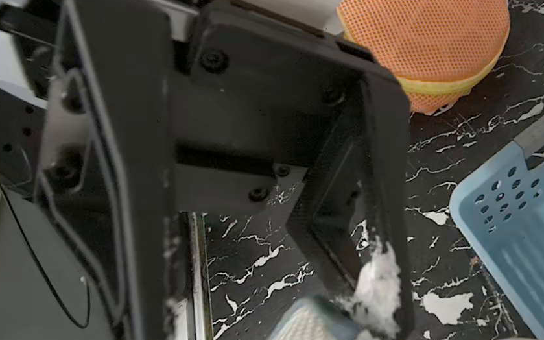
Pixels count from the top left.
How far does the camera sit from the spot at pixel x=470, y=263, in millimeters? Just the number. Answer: 335
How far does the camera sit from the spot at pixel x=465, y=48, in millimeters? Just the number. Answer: 370
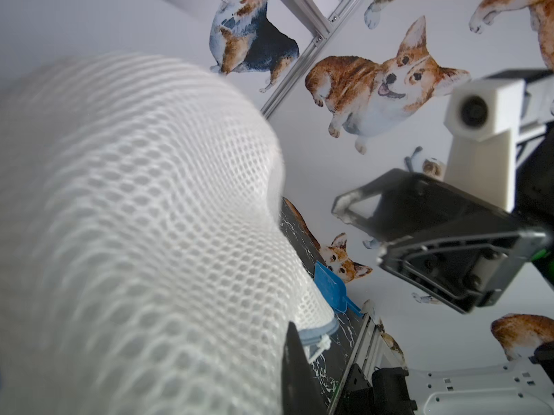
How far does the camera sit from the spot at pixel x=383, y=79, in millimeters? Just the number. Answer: 639
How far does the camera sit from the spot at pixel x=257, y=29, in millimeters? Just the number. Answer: 563
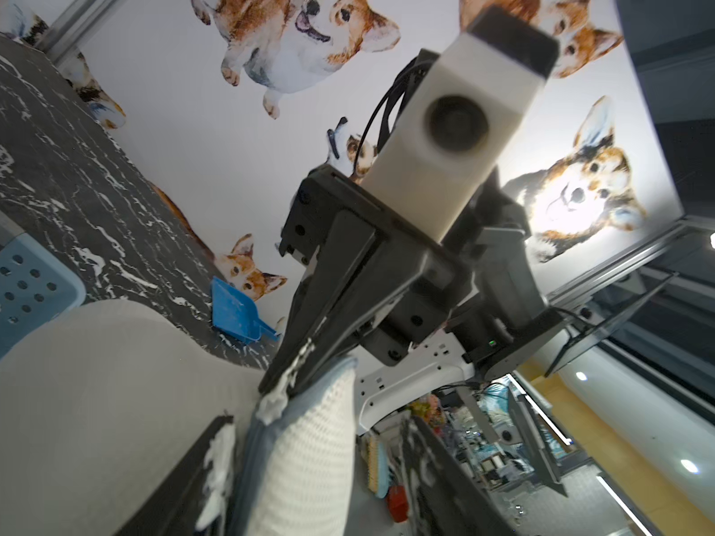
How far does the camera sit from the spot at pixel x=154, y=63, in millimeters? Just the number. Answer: 536
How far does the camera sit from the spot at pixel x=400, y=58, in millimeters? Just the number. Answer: 600
